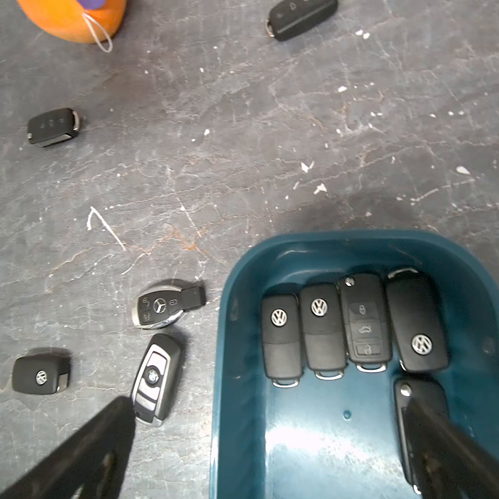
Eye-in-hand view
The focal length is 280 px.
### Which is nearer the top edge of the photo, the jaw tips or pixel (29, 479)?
the jaw tips

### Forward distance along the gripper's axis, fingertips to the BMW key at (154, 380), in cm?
around 10.9 cm

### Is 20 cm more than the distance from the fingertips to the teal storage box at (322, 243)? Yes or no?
yes

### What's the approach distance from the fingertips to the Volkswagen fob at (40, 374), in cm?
around 13.5 cm

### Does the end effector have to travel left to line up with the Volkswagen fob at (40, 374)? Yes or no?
yes

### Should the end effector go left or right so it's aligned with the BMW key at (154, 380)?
left

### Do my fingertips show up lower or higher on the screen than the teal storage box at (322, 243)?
lower

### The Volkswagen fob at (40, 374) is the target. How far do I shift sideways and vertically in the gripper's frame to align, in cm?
left by 23.7 cm, down by 14.3 cm

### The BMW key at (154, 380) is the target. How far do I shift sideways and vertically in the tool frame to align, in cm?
left by 10.6 cm, down by 11.8 cm

